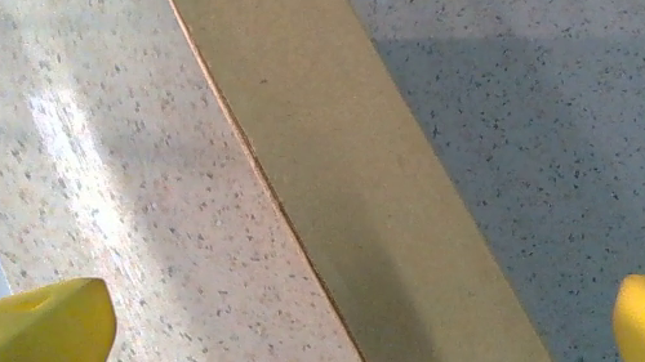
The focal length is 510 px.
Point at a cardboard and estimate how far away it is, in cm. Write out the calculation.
Location: (436, 322)
Edge pixels: (299, 237), (437, 160)
Span in pixels = sqrt((437 - 299)^2 + (237 - 160)^2) = 158 px
Real span: about 4.7 cm
Distance from the camera = focal length * real span / span in pixels = 510 * 4.7 / 158 = 15.2 cm
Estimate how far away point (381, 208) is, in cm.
15.0
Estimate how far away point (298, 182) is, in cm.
15.1
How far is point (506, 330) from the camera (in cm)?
14.6
